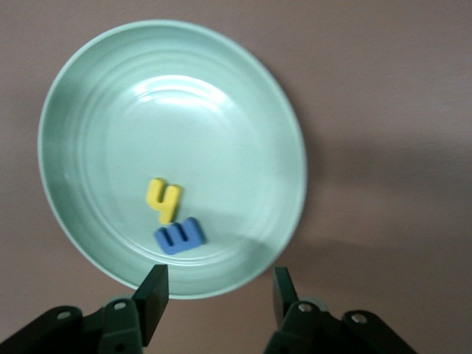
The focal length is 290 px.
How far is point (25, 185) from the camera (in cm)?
25.7
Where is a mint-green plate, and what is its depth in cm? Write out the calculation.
Pixel: (166, 99)
Edge pixels: (39, 124), (305, 192)
Apparent size = sqrt((305 - 39)^2 + (192 - 124)^2) = 275 px
Real size ≈ 19.7 cm
Depth = focal length * real size / apparent size = 290 * 19.7 / 275 = 20.8 cm
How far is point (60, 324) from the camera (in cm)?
10.0
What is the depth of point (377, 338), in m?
0.095
